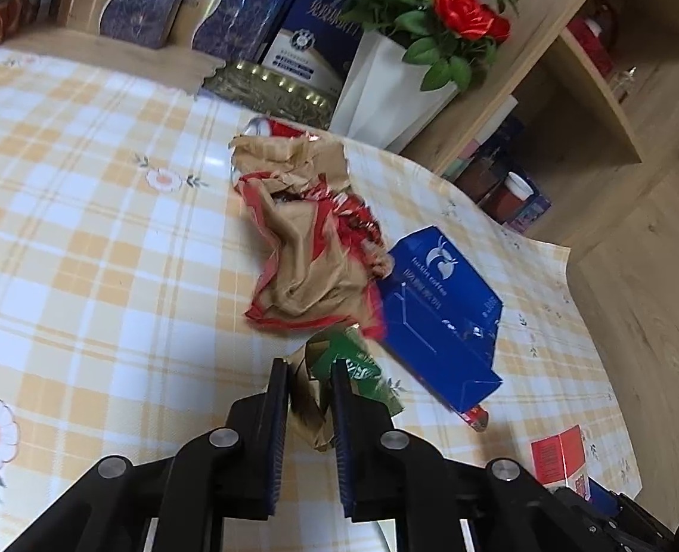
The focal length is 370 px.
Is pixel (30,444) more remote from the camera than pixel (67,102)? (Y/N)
N
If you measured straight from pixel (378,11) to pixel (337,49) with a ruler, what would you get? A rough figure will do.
26 centimeters
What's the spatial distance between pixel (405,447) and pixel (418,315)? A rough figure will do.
18 centimeters
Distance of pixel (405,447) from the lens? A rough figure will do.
8 centimeters
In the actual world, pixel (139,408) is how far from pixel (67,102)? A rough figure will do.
30 centimeters
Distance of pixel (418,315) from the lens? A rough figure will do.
25 centimeters
